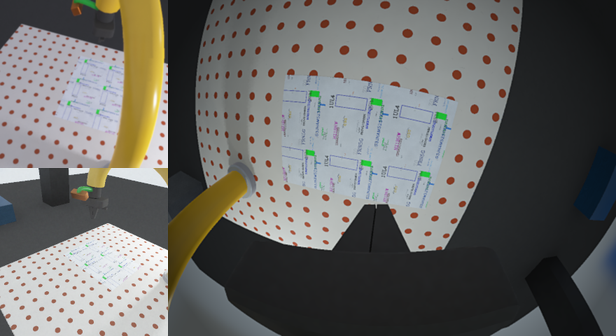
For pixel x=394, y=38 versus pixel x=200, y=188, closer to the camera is pixel x=394, y=38.
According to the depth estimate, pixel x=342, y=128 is 285 mm from the camera.
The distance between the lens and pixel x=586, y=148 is 893 mm.
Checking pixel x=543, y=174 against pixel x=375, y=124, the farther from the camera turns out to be pixel x=543, y=174.
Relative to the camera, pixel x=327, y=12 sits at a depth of 203 mm.
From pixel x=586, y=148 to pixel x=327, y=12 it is 1932 mm.
